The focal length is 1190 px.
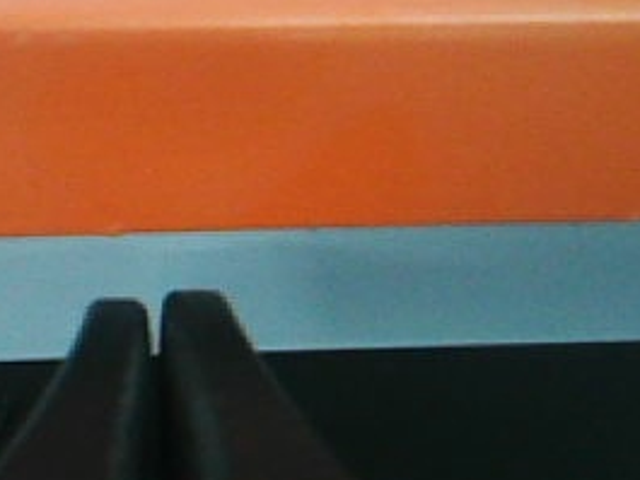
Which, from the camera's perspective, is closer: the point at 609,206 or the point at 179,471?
the point at 179,471

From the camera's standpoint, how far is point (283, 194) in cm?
11.7

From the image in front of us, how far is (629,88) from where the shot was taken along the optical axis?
0.116m

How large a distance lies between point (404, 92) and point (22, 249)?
3.01 inches

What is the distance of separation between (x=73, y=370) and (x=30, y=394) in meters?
0.100

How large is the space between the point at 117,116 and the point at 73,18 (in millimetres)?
10

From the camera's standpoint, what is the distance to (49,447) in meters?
0.088

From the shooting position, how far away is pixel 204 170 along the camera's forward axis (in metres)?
0.114

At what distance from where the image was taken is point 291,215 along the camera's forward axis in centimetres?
11.9

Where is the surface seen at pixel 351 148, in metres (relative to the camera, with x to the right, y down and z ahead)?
(0.003, -0.009, 0.115)

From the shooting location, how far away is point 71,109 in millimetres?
109

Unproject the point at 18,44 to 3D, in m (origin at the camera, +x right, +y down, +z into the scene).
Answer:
(-0.027, -0.018, 0.105)

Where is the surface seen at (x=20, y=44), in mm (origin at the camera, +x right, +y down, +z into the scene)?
(-27, -18, 105)

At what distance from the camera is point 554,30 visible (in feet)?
0.369

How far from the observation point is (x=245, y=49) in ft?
0.353

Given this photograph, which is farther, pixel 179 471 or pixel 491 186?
pixel 491 186

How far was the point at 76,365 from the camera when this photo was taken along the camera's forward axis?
3.92 inches

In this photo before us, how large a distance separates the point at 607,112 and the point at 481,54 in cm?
1.4

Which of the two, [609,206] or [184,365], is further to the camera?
[609,206]
